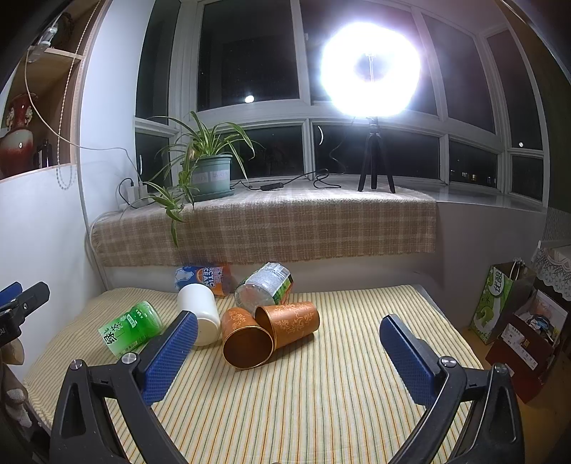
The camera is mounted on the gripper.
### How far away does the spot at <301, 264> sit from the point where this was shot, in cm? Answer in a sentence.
From where the picture was taken, the spot at <301, 264> is about 47.9 cm away.

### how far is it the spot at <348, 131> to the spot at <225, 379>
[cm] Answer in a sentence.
A string stretched from the spot at <348, 131> to the spot at <225, 379> would measure 124.1 cm.

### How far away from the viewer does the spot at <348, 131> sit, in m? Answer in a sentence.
From where the picture was taken, the spot at <348, 131> is about 1.076 m away.

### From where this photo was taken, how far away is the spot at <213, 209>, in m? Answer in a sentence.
In camera coordinates, the spot at <213, 209> has a depth of 0.441 m.

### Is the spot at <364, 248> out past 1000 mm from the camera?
no

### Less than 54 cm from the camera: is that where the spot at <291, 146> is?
no

